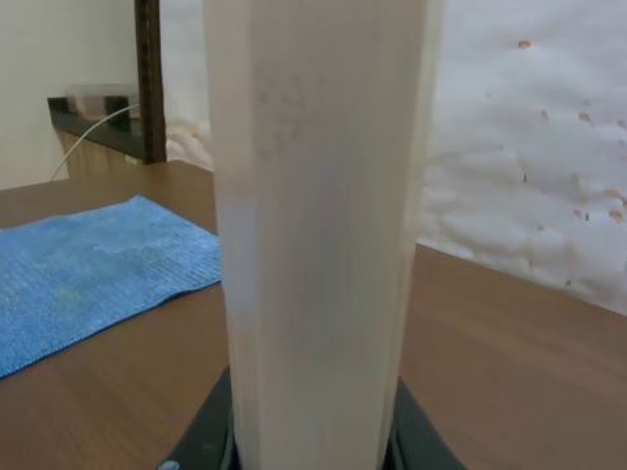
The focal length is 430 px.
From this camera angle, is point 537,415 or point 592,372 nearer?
point 537,415

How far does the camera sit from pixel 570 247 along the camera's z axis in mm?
456

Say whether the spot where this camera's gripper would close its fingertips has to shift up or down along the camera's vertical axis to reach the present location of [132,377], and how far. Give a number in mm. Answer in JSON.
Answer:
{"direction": "down", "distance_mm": 74}

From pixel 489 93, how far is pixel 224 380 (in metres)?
0.479

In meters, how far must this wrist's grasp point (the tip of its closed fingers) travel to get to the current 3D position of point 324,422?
0.035

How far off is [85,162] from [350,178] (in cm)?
122.1

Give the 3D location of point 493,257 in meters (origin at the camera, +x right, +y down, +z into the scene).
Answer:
(0.215, 0.027, 0.516)

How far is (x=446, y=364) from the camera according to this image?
35.3 centimetres

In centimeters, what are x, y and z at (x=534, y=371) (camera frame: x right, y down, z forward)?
(18.1, 11.1, 34.9)

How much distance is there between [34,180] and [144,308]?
992mm

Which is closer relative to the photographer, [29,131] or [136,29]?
[136,29]

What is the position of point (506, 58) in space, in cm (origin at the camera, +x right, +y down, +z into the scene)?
(20.5, -18.9, 45.8)

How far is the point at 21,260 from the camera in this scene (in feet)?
1.590

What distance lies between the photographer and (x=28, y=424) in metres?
0.280

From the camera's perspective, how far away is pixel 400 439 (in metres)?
0.071

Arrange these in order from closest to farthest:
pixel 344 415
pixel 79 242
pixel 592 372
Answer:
pixel 344 415, pixel 592 372, pixel 79 242

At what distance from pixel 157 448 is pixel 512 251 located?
0.419 m

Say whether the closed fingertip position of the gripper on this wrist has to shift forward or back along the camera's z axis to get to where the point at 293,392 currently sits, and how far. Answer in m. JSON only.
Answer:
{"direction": "back", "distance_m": 0.035}

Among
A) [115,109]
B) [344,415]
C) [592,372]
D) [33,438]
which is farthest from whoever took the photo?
[115,109]

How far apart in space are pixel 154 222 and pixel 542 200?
0.489m

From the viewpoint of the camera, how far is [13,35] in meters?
1.033

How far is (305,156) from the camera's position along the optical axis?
0.165ft

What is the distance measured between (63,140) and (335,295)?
1.323 metres

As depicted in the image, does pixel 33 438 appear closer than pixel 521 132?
Yes

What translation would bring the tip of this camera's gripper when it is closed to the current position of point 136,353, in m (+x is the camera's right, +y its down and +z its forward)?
(-0.145, 0.062, 0.252)

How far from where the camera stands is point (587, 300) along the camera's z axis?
45.6cm

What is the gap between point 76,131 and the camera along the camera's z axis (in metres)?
1.085
